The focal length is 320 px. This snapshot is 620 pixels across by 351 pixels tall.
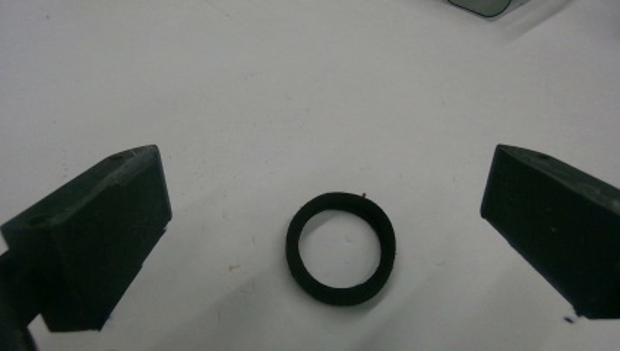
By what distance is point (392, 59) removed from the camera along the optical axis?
224 millimetres

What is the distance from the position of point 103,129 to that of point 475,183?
192mm

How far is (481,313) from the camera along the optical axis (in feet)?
0.377

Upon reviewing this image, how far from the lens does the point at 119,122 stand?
6.64 inches

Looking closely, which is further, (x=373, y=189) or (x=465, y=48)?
(x=465, y=48)

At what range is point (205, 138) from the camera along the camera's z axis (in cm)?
16.4

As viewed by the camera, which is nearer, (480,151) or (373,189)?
(373,189)

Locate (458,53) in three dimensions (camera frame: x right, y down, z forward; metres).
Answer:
(0.109, -0.091, 0.233)

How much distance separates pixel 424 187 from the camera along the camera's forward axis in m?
0.151

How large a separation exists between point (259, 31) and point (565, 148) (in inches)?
8.40

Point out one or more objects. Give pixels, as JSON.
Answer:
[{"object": "ring", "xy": [339, 293]}, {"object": "box", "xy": [478, 5]}]

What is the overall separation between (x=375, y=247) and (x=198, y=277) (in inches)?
2.74

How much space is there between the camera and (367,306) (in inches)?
4.50

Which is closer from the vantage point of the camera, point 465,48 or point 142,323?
point 142,323

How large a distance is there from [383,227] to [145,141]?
0.408ft

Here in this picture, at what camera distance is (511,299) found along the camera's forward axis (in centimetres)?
11.9

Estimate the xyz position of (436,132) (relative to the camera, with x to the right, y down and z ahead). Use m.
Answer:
(0.070, -0.024, 0.177)

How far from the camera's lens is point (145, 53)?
0.212m
